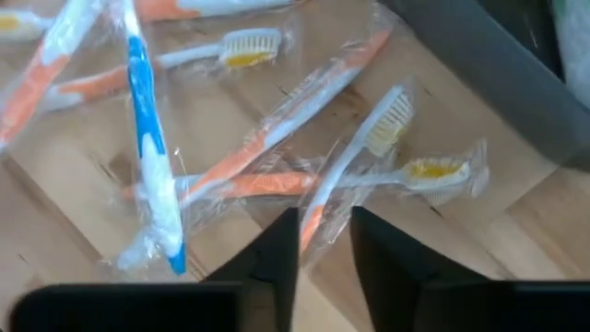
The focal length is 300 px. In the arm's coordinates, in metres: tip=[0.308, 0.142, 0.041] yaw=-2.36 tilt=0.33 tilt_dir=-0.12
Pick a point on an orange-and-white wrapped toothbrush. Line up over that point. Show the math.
Orange-and-white wrapped toothbrush: at (347, 155)
Spot straight below the gripper: (339, 194)
Gap right in the image ≈ 0.003 m
Gap up in the image ≈ 0.021 m
Image right, in the arm's axes = (cos(yaw), sin(yaw)) = (cos(-2.36), sin(-2.36)) = (-0.710, -0.704)
Image up, in the arm's axes = (-sin(yaw), cos(yaw)) = (0.704, -0.710)
Move = gap right × image right + gap up × image up = 0.003 × (-0.710, -0.704) + 0.021 × (0.704, -0.710) = (0.013, -0.017) m
New position = tip + move = (0.308, 0.142) + (0.013, -0.017) = (0.321, 0.125) m
Distance to move = √(0.013² + (-0.017)²) = 0.021 m
Lined up already (within 0.02 m)? 0.021 ≥ 0.02, so no
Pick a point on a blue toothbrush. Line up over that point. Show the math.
Blue toothbrush: at (152, 166)
Spot straight below the gripper: (339, 194)
Gap right in the image ≈ -0.088 m
Gap up in the image ≈ 0.015 m
Image right, in the arm's axes = (cos(yaw), sin(yaw)) = (cos(-2.36), sin(-2.36)) = (-0.710, -0.704)
Image up, in the arm's axes = (-sin(yaw), cos(yaw)) = (0.704, -0.710)
Move = gap right × image right + gap up × image up = -0.088 × (-0.710, -0.704) + 0.015 × (0.704, -0.710) = (0.073, 0.051) m
New position = tip + move = (0.308, 0.142) + (0.073, 0.051) = (0.381, 0.193) m
Distance to move = √(0.073² + 0.051²) = 0.089 m
Lined up already (within 0.02 m)? 0.089 ≥ 0.02, so no
